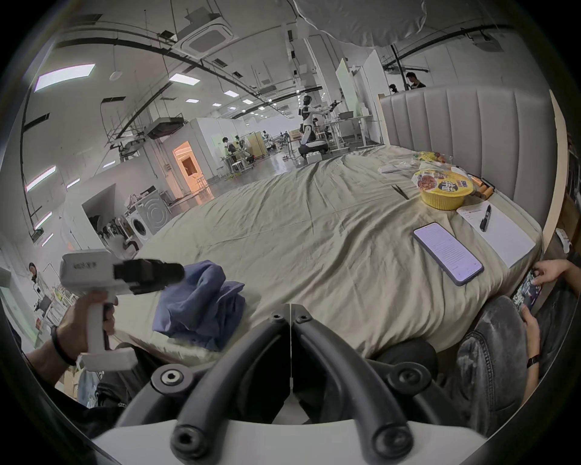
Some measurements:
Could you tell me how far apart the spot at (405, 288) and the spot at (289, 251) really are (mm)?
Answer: around 265 mm
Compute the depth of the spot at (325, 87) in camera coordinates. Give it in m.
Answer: around 4.233 m
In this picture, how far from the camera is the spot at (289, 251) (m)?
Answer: around 0.412 m
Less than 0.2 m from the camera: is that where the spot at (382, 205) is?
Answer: nope
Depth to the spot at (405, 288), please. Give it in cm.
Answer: around 22.9 cm
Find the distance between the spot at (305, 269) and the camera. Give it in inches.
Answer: around 13.6 in
